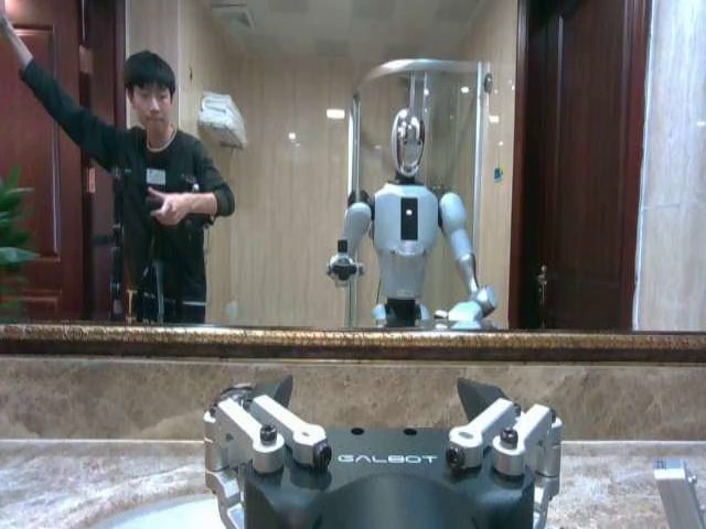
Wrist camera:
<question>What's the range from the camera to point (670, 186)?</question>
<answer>Point (670, 186) sits about 1.075 m away.</answer>
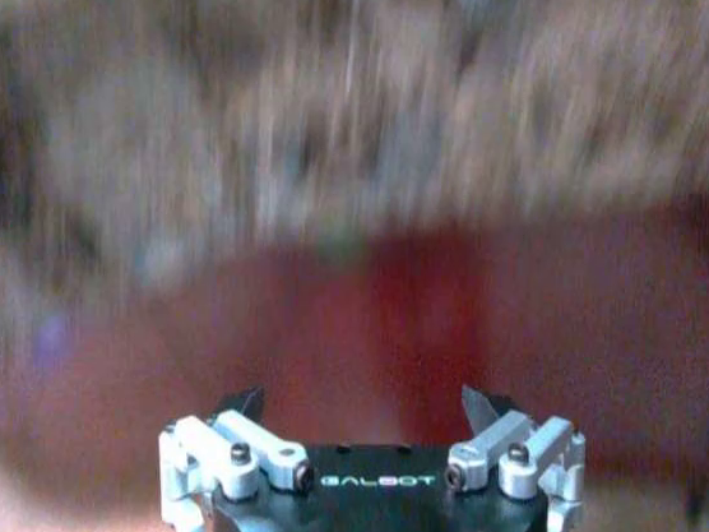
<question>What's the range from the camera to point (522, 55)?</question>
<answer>Point (522, 55) sits about 0.252 m away.</answer>
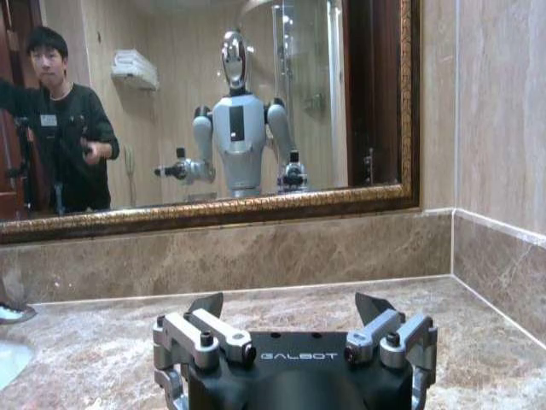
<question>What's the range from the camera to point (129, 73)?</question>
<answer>Point (129, 73) sits about 2.387 m away.</answer>
